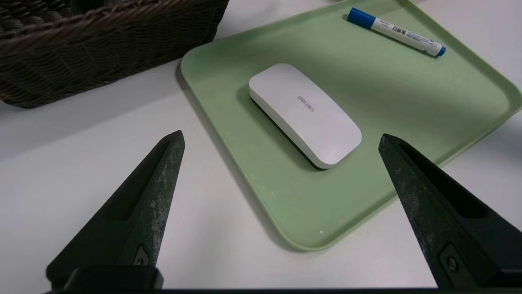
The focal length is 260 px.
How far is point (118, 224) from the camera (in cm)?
7.2
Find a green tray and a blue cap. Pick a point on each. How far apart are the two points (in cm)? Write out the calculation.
Green tray: at (435, 101), depth ≈ 33.2 cm
Blue cap: at (359, 17), depth ≈ 38.0 cm
Offset in the image plane ≈ 15.2 cm
Depth offset = 38.0 - 33.2 = 4.8 cm
Distance = √(offset in the image plane² + depth offset²) = √(15.2² + 4.8²) = 15.9 cm
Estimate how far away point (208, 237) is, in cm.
23.3
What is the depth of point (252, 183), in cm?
25.0
